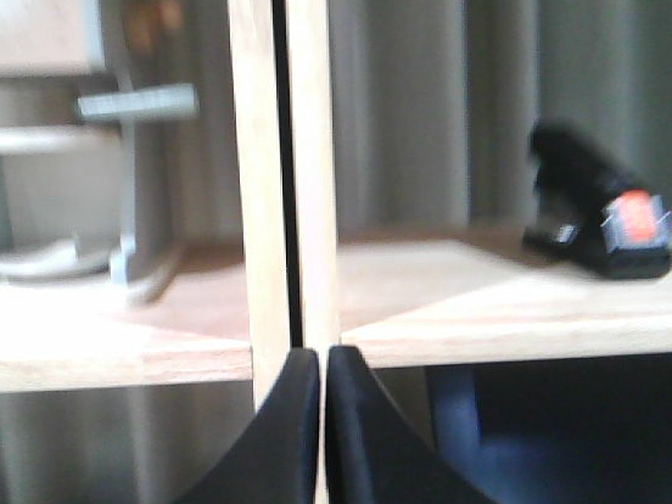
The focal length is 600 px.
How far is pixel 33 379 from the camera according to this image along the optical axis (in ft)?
0.89

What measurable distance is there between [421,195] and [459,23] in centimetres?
18.5

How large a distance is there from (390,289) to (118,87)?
22.3 cm

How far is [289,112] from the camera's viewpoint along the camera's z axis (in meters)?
0.26

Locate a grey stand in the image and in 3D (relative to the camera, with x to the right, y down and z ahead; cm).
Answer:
(150, 191), at (-13.6, -4.4, 43.5)

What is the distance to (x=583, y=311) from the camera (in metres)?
0.30

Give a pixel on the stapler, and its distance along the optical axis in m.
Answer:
(600,219), 0.358 m

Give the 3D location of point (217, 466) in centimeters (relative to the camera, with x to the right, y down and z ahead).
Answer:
(-1.5, 2.7, 7.5)

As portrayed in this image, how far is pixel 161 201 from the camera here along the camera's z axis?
0.47 meters

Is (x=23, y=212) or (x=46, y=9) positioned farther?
(x=23, y=212)

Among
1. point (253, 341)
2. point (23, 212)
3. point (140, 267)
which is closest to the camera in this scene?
point (253, 341)

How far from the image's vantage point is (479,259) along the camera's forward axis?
1.347 ft

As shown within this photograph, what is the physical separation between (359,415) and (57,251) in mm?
385

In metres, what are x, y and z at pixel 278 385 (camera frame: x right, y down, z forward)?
(-0.009, 0.022, 0.098)

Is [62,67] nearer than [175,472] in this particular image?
Yes

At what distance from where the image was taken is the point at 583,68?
663 mm

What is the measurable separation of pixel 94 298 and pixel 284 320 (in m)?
0.14

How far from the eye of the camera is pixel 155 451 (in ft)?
2.21

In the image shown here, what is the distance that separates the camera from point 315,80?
9.56 inches
